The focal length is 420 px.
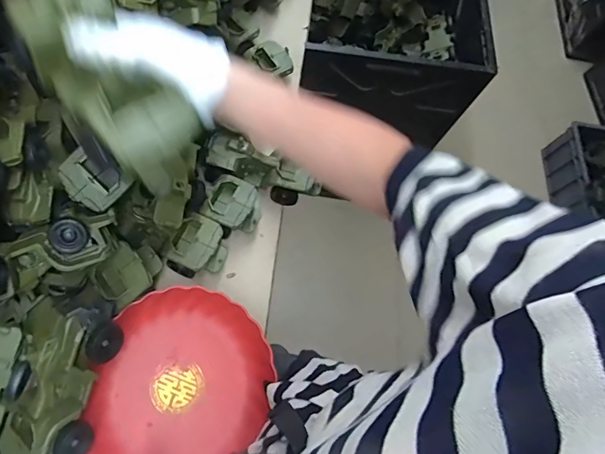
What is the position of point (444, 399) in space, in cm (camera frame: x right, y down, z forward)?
(7.0, 8.9, 24.3)

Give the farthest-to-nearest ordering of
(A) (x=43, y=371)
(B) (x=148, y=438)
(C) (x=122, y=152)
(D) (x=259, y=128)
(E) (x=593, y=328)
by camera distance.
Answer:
(B) (x=148, y=438) → (A) (x=43, y=371) → (D) (x=259, y=128) → (C) (x=122, y=152) → (E) (x=593, y=328)

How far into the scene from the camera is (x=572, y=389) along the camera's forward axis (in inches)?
7.85

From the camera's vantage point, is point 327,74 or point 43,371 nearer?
point 43,371

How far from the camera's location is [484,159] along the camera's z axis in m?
1.874

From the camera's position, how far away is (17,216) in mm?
483

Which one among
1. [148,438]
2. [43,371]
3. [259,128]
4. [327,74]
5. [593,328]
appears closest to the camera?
[593,328]

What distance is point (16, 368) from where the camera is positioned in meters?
0.438

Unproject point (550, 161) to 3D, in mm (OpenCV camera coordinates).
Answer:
(856, -244, 1641)

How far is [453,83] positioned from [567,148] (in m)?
0.803

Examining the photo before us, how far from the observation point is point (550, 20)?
2.150m

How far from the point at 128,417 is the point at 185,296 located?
16.5cm

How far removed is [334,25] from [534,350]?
1169mm

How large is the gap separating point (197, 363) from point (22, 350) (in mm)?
217

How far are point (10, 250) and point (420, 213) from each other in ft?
1.489

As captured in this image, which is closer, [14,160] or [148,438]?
[14,160]

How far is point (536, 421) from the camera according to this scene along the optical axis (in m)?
0.204

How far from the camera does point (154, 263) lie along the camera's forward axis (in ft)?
1.785

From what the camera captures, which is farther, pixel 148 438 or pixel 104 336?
pixel 148 438

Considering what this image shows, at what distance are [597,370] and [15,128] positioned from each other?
54.7 cm

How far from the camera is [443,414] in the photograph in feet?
0.780

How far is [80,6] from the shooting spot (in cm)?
28.0

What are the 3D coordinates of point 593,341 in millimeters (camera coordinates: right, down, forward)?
(117, 46, 201)
